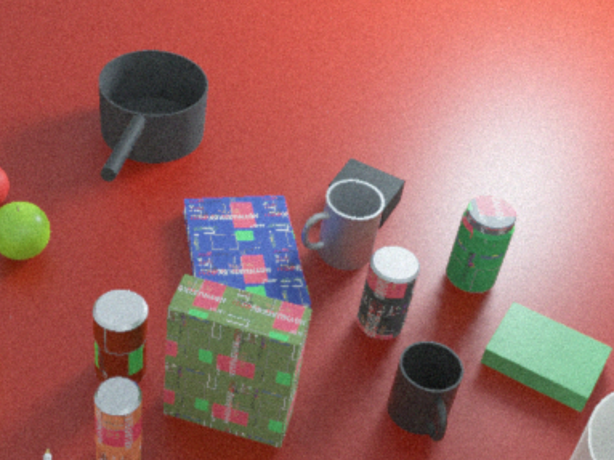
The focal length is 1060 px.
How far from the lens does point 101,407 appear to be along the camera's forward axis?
114.8 centimetres

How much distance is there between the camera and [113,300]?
127.4 cm

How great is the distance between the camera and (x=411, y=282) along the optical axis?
4.494 ft

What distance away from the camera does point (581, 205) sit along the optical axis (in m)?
1.696

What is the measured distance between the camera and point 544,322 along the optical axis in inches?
57.52

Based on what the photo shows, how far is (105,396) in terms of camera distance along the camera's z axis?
115.7 cm

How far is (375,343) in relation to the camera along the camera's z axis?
1437mm

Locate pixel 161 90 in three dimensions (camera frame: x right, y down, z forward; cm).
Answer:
(-24.1, -23.0, 174.9)

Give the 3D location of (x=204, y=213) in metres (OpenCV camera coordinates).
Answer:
(-0.150, -0.023, 1.543)

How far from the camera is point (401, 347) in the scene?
4.721ft

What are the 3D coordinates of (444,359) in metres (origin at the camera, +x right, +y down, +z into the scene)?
(0.174, 0.164, 1.341)

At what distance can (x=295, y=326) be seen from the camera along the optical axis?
1.179 meters
